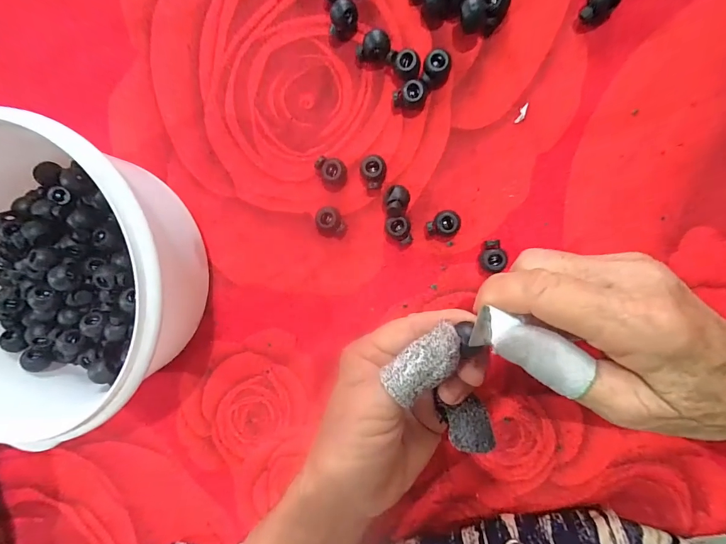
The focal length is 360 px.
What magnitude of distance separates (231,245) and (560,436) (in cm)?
23.5

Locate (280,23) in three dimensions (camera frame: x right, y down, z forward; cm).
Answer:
(-5.0, -15.0, 21.9)

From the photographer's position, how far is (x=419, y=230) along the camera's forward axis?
22.2 centimetres

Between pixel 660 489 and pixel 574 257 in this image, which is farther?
pixel 660 489

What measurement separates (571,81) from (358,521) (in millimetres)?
265

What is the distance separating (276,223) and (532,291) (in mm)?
155

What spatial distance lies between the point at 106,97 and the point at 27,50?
57mm

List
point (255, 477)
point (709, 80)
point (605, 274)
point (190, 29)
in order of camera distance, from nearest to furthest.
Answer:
point (605, 274) < point (709, 80) < point (190, 29) < point (255, 477)

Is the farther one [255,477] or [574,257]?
[255,477]

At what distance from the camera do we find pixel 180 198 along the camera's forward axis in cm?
23.3

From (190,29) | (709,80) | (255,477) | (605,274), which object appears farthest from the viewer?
(255,477)

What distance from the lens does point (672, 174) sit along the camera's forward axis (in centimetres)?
19.4

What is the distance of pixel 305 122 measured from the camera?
0.22 meters

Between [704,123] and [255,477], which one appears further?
[255,477]

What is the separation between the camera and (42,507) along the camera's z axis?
10.90 inches

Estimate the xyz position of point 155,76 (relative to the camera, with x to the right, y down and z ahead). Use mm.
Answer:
(-132, -125, 231)

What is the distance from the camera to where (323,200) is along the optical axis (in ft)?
0.74

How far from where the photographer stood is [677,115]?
0.19 meters

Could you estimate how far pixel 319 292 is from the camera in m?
0.23

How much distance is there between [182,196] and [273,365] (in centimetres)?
12.6

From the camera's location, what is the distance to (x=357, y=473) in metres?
0.17

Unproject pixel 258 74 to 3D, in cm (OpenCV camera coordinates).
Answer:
(-6.4, -12.1, 22.3)

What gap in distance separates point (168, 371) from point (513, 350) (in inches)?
8.66
